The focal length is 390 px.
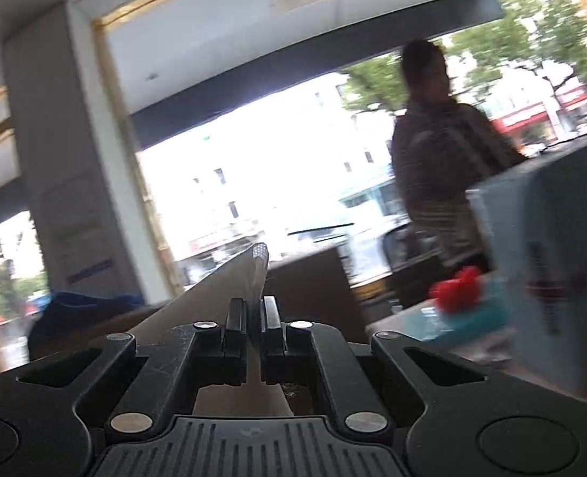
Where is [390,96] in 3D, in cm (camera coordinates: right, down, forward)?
(99.0, -138.8, 372.8)

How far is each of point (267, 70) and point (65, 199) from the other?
257.1cm

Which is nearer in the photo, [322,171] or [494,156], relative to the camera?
[494,156]

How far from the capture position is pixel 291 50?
11.955 feet

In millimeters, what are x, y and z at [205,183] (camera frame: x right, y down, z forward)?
(-848, -533, 3788)

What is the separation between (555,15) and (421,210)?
3.201 metres

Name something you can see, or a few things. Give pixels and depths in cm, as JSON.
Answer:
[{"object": "person", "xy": [442, 164], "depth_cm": 114.8}, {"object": "light blue box", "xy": [581, 250], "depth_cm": 36.7}]

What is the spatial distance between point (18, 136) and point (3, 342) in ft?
5.664

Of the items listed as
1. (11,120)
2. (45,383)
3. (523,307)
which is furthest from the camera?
(11,120)

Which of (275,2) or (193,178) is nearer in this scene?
(275,2)

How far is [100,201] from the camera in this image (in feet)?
5.689

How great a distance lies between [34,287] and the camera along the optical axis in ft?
10.396

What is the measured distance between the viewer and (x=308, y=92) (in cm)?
375.7

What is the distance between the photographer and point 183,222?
3.787 m

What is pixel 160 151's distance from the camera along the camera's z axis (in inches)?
147.15

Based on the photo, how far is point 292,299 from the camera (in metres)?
0.429

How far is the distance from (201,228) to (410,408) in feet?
12.619

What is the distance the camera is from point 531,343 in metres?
0.452
